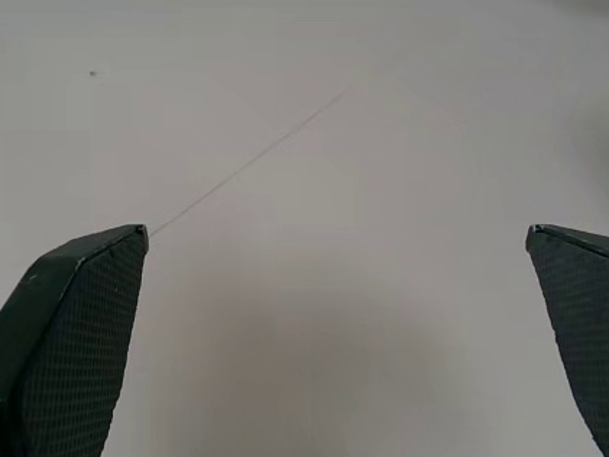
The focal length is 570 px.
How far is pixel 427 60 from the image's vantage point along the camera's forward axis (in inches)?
15.97

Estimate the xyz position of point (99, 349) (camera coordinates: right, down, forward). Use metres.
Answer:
(-0.028, 0.017, 0.078)

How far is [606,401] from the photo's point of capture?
3.24 inches

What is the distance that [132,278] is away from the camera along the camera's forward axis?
9.5 cm

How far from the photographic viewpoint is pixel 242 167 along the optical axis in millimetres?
338

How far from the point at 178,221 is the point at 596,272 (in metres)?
0.25

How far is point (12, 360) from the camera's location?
0.06m

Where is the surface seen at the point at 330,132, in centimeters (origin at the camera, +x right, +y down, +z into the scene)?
(1.6, -6.1, 35.7)

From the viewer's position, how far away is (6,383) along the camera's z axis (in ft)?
0.19

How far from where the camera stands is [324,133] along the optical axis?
1.169 ft

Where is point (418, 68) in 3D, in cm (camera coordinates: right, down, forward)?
(8.0, -11.2, 39.8)

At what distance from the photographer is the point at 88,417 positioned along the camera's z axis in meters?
0.07

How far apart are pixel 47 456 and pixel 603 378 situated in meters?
0.07

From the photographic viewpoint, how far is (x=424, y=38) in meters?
0.42
